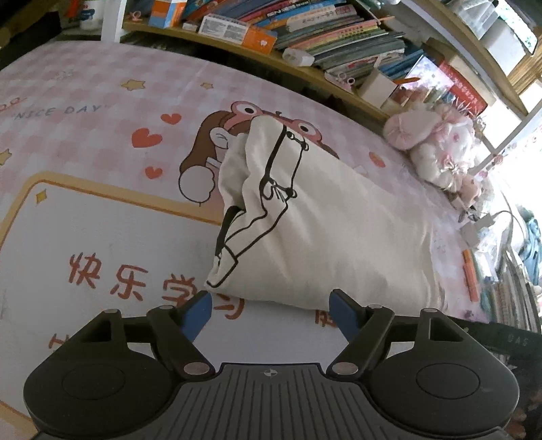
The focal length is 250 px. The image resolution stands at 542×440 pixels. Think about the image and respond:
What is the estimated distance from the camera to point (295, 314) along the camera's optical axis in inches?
7.63

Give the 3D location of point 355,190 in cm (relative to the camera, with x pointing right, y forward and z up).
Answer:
(8.1, 23.4, 4.2)

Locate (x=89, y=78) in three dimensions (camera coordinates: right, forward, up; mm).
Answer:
(-266, 244, 228)

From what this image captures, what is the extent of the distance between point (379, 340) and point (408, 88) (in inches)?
23.21

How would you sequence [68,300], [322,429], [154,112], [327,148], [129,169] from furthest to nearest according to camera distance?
1. [327,148]
2. [154,112]
3. [129,169]
4. [68,300]
5. [322,429]

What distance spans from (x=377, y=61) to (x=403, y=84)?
0.08 m

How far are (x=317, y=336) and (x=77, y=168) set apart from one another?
26.3 centimetres

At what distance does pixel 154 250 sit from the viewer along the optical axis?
0.18 metres

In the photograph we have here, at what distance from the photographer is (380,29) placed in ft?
1.19

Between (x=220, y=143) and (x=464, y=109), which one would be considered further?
(x=464, y=109)

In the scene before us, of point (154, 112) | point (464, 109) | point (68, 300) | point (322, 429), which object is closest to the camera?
point (322, 429)

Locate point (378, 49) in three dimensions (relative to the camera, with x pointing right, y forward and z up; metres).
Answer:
(0.226, 0.398, 0.392)

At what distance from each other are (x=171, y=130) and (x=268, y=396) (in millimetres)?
273

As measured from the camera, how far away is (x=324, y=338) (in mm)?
194

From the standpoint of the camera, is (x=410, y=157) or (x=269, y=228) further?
(x=410, y=157)

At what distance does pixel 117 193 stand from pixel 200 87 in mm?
224

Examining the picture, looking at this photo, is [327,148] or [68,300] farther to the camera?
[327,148]

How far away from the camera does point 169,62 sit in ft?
1.08

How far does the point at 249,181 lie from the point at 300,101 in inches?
12.42

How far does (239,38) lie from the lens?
36.6 cm

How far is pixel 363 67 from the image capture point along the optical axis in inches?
17.16

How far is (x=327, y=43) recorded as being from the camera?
406 mm

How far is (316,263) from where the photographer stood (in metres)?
0.16
